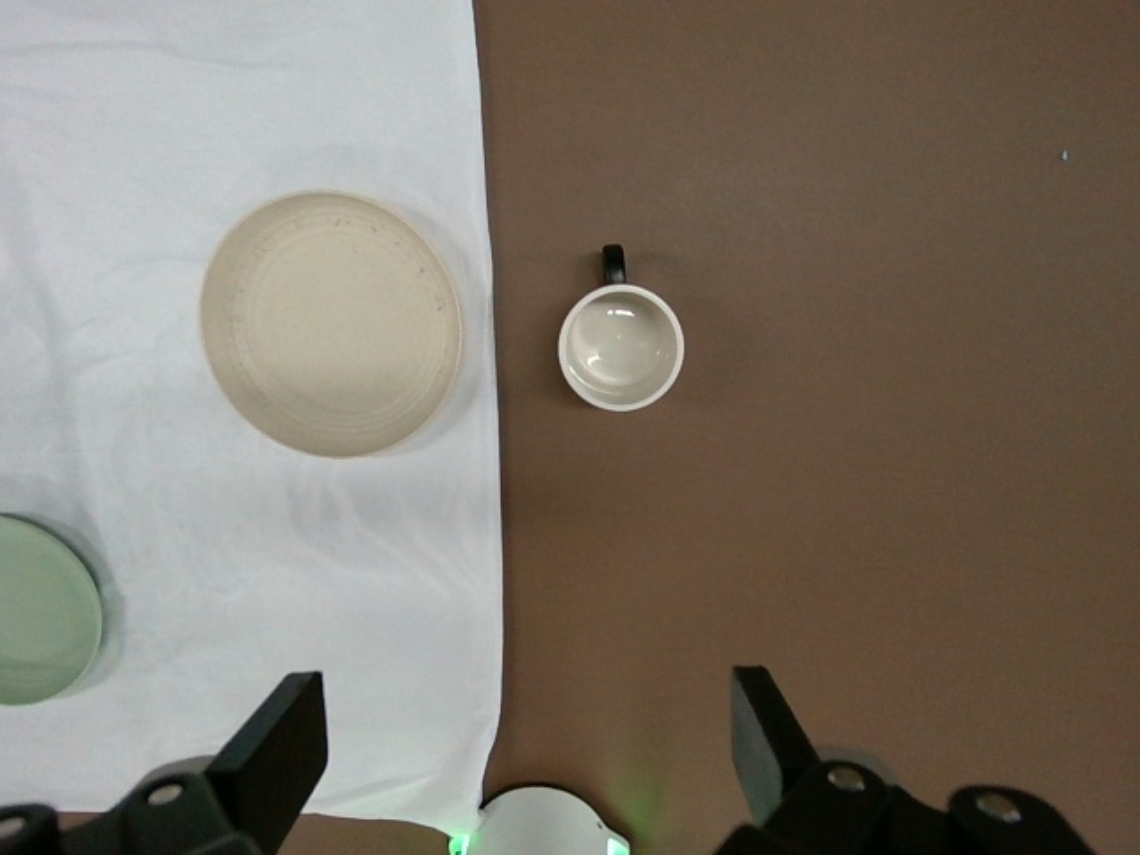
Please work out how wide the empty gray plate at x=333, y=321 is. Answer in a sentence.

The real-world width of the empty gray plate at x=333, y=321 is close to 22.7 centimeters.

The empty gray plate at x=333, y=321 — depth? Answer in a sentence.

The distance between the camera and the empty gray plate at x=333, y=321 comes out to 60.0 centimeters.

